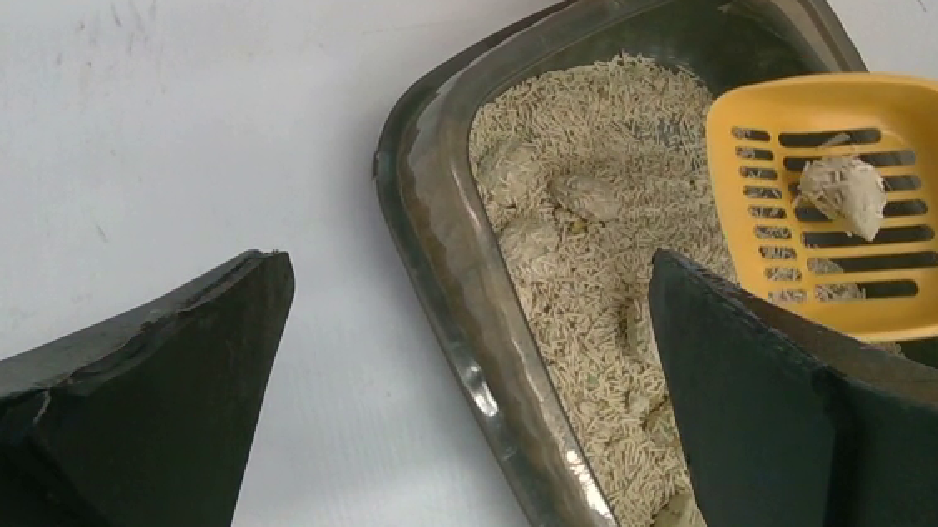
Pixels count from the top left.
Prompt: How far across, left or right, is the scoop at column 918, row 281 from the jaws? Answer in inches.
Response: Roughly 6.8 in right.

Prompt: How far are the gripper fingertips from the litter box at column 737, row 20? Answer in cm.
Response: approx 29.9 cm

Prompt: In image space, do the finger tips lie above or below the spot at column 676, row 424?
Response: The finger tips appear above the spot at column 676, row 424 in the picture.

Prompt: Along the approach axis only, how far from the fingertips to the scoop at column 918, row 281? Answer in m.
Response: Around 0.049 m forward.

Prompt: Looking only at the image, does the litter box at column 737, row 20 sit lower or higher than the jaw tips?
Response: In the image, the litter box at column 737, row 20 appears higher than the jaw tips.

